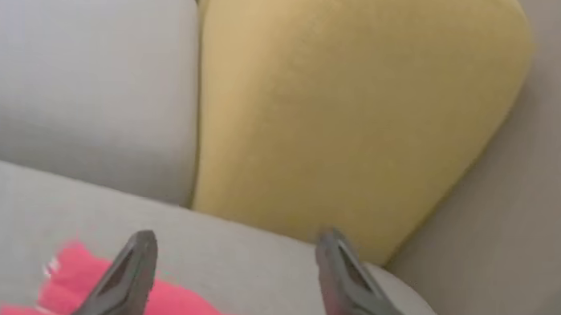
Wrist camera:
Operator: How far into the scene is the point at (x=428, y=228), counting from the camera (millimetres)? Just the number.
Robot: 589
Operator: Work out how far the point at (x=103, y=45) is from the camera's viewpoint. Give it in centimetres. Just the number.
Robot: 67.0
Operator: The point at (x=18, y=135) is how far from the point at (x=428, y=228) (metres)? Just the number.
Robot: 0.565
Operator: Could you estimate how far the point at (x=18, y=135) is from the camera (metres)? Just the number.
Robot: 0.456
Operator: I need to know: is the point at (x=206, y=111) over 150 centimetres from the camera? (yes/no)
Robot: no
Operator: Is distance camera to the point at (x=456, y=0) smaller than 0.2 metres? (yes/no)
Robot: no
